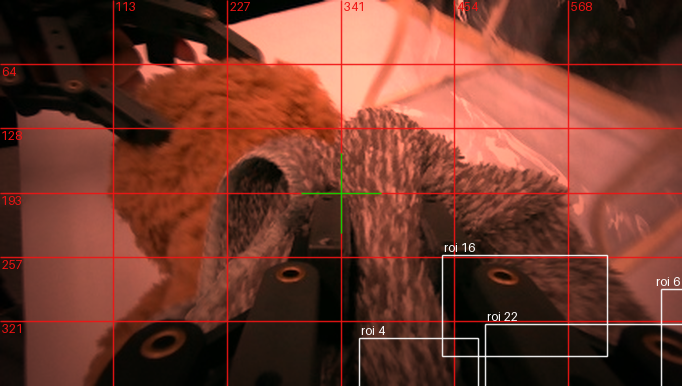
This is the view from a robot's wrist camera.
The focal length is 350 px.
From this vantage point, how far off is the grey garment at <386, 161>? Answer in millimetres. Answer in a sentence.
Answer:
Looking through the camera, the grey garment at <386, 161> is about 98 mm away.
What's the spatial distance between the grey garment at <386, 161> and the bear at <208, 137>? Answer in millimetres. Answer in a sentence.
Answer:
The segment joining the grey garment at <386, 161> and the bear at <208, 137> has a length of 102 mm.
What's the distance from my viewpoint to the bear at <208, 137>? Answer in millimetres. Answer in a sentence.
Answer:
In this image, the depth of the bear at <208, 137> is roughly 165 mm.
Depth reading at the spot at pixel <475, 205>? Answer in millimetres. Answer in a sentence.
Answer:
The photo places the spot at pixel <475, 205> at a depth of 96 mm.
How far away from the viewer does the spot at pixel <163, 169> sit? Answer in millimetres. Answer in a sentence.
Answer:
The spot at pixel <163, 169> sits 163 mm from the camera.
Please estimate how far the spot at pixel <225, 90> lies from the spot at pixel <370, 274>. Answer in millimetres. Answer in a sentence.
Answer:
Going straight from the spot at pixel <225, 90> to the spot at pixel <370, 274> covers 139 mm.
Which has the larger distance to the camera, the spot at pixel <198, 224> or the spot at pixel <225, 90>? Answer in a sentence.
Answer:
Between the spot at pixel <198, 224> and the spot at pixel <225, 90>, the greater distance from the camera belongs to the spot at pixel <225, 90>.
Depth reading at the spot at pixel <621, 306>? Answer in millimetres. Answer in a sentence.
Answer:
In camera coordinates, the spot at pixel <621, 306> has a depth of 79 mm.
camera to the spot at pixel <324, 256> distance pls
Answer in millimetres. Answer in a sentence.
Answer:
Measured from the camera, the spot at pixel <324, 256> is 70 mm away.
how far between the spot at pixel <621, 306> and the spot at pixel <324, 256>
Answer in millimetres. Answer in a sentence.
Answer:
The distance of the spot at pixel <621, 306> from the spot at pixel <324, 256> is about 69 mm.
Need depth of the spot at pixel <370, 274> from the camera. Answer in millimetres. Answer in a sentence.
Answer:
The spot at pixel <370, 274> appears at a camera distance of 74 mm.
